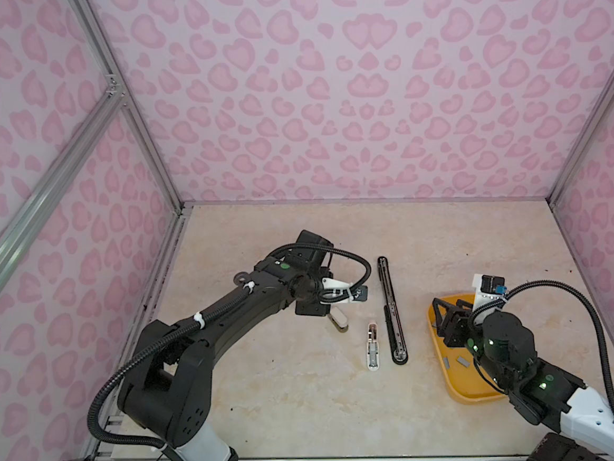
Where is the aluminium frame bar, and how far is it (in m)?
(109, 97), 0.911 m
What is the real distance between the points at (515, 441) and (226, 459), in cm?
56.8
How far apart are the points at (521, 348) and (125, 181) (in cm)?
97.8
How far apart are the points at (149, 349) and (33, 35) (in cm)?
65.6
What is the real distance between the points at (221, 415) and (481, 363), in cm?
54.5
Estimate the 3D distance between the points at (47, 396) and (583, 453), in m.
0.947
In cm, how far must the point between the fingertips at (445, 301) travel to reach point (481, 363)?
16.5
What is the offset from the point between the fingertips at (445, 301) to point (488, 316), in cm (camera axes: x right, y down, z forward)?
2.2, -0.7, -17.9
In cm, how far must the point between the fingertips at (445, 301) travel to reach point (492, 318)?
18.7
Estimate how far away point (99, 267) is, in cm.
91.2
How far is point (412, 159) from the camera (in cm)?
115.0
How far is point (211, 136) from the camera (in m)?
1.090
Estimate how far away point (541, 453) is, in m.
0.670
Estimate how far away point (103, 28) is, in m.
0.867
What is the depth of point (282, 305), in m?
0.631
